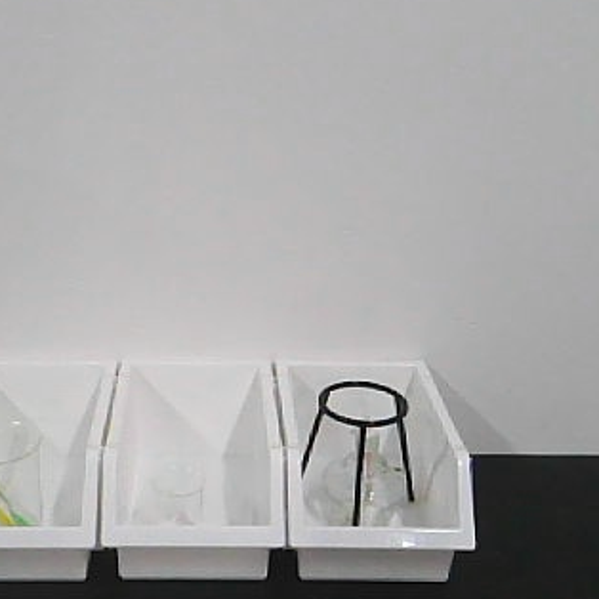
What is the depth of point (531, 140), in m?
0.881
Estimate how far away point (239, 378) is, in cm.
96.3
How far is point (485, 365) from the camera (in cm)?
96.8
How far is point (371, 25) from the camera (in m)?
0.834
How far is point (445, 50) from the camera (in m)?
0.843
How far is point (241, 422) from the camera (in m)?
0.984
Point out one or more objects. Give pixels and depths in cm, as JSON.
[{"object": "black wire tripod stand", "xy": [392, 420], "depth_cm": 97.0}, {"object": "clear glass flask", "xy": [384, 479], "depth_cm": 90.0}, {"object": "small clear glass beaker", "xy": [180, 489], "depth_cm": 93.1}]
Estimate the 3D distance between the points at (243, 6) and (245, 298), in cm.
27.4
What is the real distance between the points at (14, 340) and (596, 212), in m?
0.589
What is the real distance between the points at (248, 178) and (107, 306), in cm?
19.1
